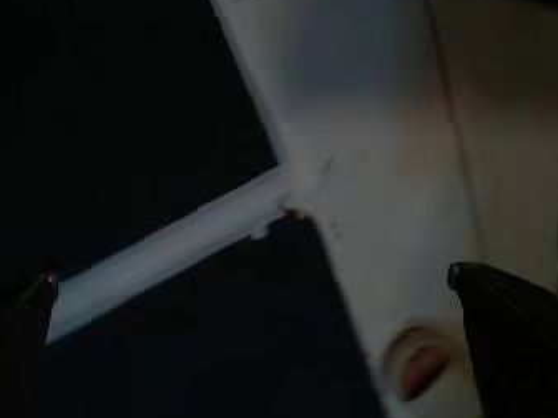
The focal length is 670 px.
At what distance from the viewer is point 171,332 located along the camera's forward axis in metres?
0.65

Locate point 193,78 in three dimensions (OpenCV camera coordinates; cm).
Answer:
(-7.2, -11.0, 56.0)

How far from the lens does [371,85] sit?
63.2cm

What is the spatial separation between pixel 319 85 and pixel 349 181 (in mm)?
104

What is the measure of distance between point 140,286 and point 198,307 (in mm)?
64

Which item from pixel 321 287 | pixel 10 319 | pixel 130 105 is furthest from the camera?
pixel 321 287

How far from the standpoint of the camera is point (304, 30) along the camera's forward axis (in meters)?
0.59

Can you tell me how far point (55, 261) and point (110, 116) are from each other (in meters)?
0.14

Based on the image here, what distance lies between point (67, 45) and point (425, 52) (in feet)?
1.08

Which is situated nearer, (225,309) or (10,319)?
(10,319)

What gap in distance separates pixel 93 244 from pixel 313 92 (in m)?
0.24

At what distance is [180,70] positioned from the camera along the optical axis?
1.813 ft

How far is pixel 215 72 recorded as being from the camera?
22.24 inches

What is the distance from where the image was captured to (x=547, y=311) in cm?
9.6

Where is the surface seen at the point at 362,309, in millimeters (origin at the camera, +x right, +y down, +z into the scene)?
(87, 106, 729)

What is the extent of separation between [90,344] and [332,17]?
370 mm

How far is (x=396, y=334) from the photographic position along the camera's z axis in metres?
0.76

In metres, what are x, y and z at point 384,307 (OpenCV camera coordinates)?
(0.111, 0.105, 0.741)

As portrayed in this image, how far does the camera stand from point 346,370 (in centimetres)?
75.3

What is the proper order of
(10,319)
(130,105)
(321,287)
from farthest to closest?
(321,287), (130,105), (10,319)

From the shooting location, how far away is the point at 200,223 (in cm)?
61.4

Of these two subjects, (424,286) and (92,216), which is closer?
(92,216)
